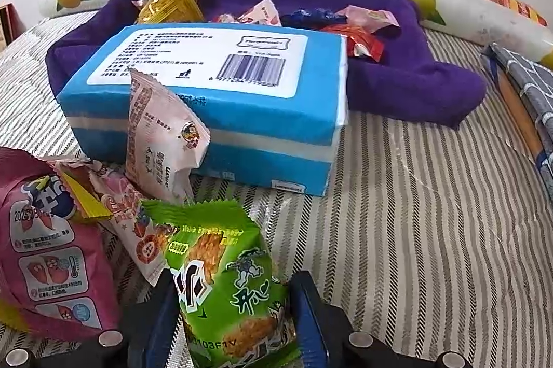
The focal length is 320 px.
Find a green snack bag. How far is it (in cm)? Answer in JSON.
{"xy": [239, 329], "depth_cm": 9.2}
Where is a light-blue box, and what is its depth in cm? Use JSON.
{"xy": [265, 88], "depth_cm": 13.7}
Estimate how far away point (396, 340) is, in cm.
12.2
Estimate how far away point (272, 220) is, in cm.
16.5
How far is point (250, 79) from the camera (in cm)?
14.2
